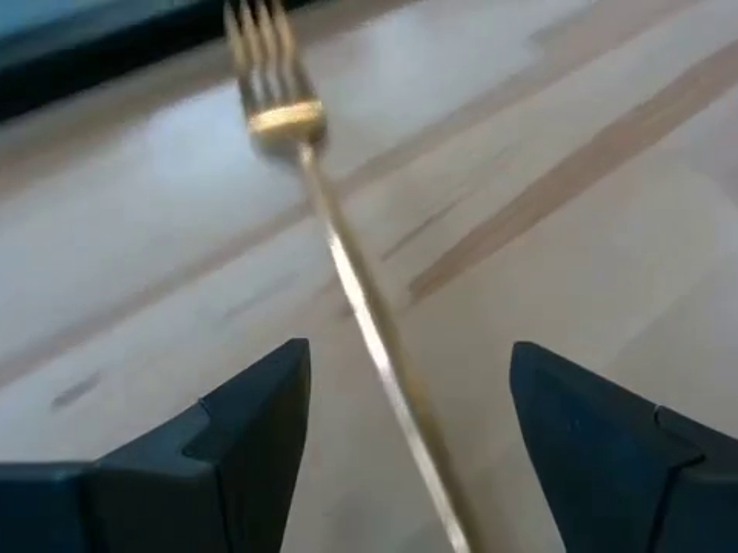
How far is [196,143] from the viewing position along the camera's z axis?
16.4 cm

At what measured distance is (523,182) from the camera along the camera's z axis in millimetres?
159

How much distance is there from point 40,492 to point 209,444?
27mm

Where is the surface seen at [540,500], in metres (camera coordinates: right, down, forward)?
(0.039, 0.050, 0.110)

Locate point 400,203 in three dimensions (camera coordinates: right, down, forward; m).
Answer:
(0.010, -0.022, 0.153)

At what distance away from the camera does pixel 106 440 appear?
0.378ft

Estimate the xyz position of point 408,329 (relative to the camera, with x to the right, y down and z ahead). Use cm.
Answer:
(1.0, 1.4, 13.1)

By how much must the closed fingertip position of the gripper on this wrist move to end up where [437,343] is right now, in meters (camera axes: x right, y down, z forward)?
(0.007, -0.003, 0.020)

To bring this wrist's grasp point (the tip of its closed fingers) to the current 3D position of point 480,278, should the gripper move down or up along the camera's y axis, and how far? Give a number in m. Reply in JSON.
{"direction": "up", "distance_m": 0.020}

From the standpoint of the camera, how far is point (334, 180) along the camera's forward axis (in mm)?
157

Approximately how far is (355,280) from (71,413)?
7.7 centimetres

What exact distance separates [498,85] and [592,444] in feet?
0.476

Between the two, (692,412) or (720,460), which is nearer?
(720,460)

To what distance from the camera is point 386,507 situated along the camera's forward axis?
10.9cm

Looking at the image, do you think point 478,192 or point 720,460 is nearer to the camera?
point 720,460

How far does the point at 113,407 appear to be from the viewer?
11.9 centimetres

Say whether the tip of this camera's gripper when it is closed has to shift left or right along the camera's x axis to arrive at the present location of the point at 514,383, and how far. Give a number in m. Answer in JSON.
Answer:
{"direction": "right", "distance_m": 0.020}

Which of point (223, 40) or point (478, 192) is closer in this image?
point (478, 192)

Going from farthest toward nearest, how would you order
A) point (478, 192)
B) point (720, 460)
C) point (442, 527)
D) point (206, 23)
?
point (206, 23) > point (478, 192) > point (442, 527) > point (720, 460)

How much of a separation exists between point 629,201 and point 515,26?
9.4 cm

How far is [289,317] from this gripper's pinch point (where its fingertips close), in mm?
41

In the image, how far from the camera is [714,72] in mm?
191

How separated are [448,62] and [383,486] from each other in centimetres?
15.3

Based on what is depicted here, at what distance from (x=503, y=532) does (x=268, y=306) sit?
79 mm

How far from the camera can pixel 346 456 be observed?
11.4 centimetres

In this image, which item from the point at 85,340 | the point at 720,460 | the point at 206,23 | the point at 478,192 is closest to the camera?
the point at 720,460

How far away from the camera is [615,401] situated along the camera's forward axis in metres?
0.076
